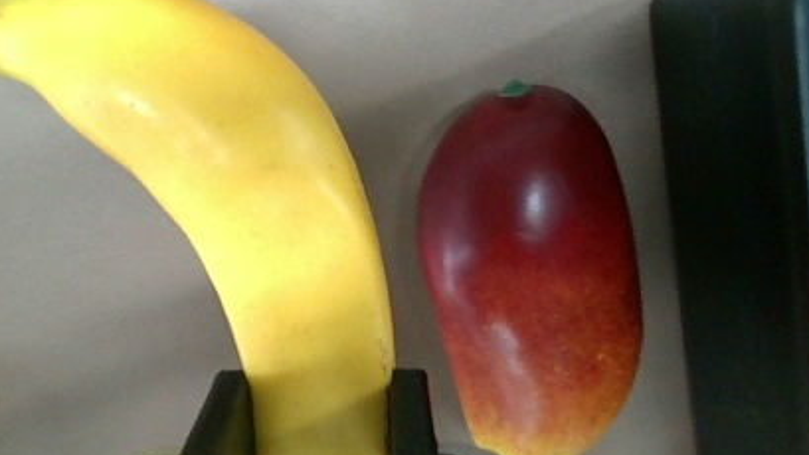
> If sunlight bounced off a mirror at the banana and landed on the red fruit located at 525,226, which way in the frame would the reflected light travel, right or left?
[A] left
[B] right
B
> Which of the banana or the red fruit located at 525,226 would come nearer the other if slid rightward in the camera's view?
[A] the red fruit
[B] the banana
B
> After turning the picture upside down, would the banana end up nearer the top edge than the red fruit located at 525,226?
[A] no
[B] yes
A
